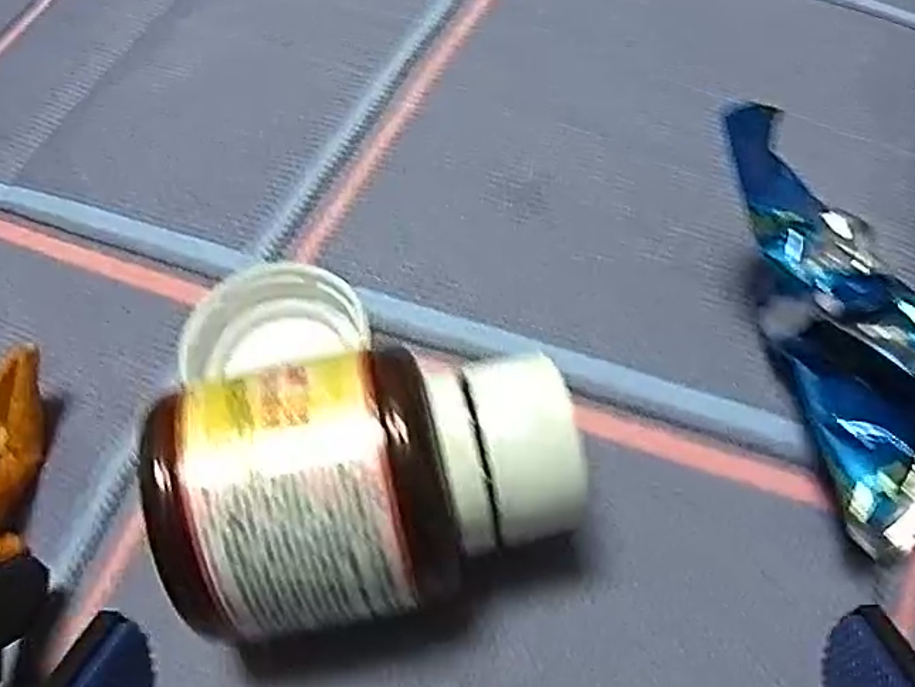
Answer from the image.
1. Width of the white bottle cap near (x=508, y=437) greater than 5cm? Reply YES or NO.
NO.
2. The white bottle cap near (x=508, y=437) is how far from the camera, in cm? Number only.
13.4
